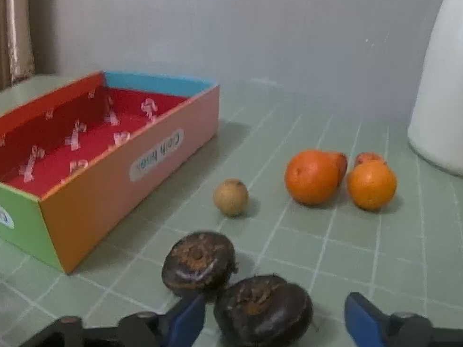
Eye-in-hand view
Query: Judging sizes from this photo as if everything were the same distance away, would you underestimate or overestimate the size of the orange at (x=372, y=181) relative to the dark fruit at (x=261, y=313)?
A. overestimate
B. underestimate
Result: B.
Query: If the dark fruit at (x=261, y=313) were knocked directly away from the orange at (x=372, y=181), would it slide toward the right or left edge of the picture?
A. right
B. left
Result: B.
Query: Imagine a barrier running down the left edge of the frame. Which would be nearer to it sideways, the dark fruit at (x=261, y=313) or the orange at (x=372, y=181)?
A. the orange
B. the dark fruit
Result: B.
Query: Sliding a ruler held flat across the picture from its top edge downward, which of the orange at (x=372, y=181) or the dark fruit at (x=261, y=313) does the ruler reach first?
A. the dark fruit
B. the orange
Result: B.
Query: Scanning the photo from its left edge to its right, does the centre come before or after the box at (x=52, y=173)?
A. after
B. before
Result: A.
